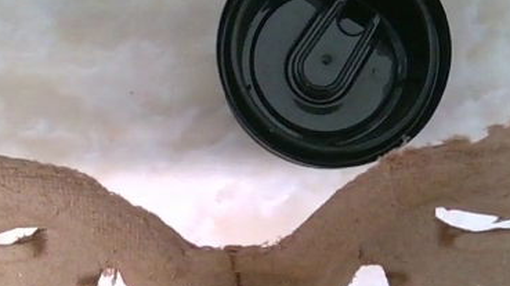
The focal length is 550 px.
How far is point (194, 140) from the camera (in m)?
0.24
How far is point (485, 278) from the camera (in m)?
0.10
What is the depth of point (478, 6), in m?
0.24
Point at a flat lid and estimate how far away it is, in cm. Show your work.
Location: (333, 50)
Endpoints: (216, 49), (451, 49)
Apparent span = 451 - 216 = 235 px
Real span: about 8.9 cm
Depth = focal length * real span / apparent span = 550 * 8.9 / 235 = 20.8 cm
